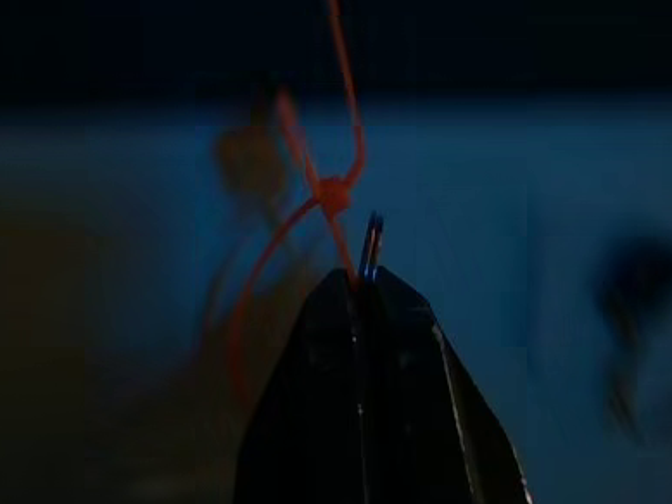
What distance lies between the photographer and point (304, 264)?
12.3 cm

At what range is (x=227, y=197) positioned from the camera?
0.12 m

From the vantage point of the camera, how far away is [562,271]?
0.452ft

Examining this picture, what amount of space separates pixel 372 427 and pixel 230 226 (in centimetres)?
5.1

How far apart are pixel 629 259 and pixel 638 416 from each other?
3.6cm

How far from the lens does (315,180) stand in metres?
0.12

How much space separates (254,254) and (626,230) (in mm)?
74

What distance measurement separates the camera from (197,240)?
119mm

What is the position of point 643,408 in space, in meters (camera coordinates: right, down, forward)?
(0.065, 0.033, 0.152)

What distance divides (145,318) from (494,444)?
0.07 metres

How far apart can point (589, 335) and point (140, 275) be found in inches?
3.53

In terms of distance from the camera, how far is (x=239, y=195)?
0.12 metres

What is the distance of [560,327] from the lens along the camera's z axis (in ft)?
0.46

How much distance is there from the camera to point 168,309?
0.12 m

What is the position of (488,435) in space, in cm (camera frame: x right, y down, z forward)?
(1.7, 2.0, 7.9)

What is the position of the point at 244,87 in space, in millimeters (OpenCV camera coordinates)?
(-16, -28, 115)

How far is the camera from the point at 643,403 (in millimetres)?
152
